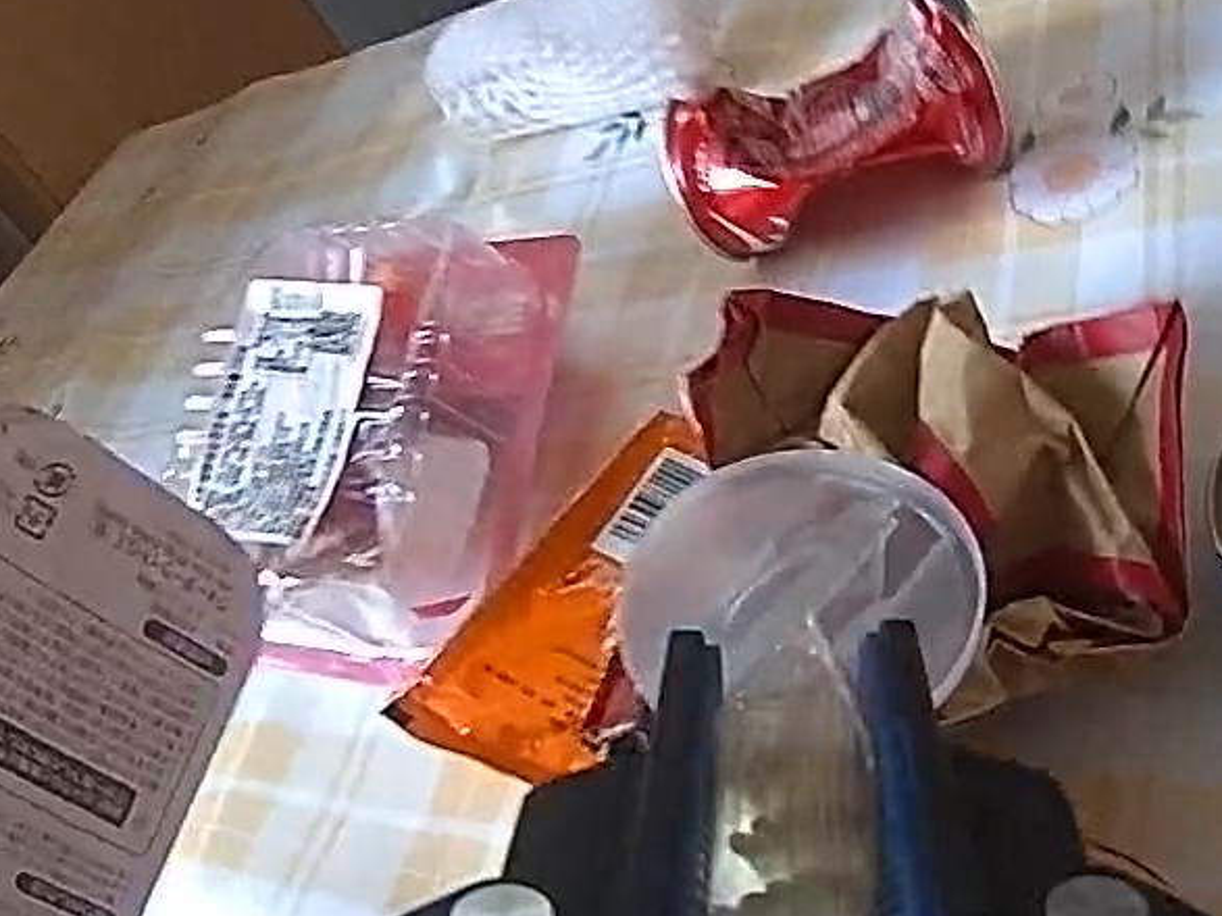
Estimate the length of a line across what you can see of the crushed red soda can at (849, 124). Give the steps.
Physical span ≈ 9.6 cm
Endpoints: (677, 197), (992, 64)
Apparent span = √((992 − 677)² + (197 − 64)²) = 342 px
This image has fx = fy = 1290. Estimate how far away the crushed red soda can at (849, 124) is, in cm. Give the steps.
Distance = focal length × physical span / apparent span = 1290 × 9.6 / 342 = 36.2 cm
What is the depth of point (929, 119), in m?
0.341
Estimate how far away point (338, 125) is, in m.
0.616
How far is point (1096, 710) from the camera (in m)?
0.254
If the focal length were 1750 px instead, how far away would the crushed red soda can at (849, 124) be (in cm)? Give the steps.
Distance = focal length × physical span / apparent span = 1750 × 9.6 / 342 = 49.1 cm
